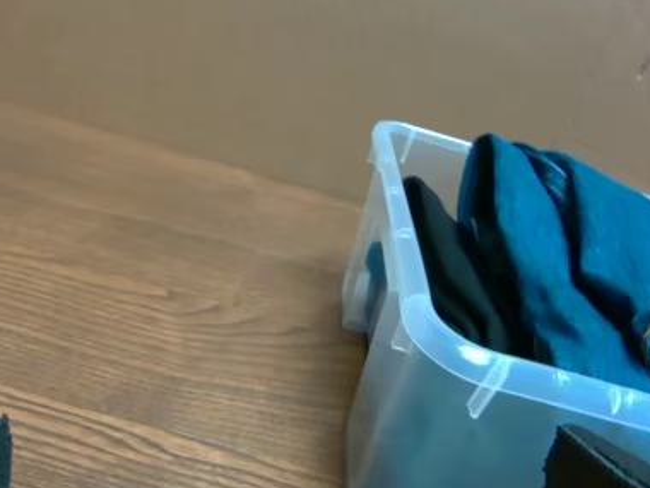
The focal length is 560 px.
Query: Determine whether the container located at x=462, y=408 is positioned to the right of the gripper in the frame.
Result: yep
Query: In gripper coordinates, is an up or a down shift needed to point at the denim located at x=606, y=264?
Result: down
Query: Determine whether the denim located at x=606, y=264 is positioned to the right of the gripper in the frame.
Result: yep
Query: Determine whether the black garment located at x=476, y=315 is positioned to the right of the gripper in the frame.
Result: yep
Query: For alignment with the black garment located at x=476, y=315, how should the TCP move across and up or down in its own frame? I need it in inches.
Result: right: 3.9, down: 3.1
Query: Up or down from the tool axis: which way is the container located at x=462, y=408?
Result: down
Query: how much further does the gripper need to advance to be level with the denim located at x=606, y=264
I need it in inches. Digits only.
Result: 7.1
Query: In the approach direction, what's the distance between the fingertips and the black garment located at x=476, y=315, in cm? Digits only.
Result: 16.5
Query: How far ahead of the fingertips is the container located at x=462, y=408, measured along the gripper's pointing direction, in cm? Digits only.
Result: 8.7
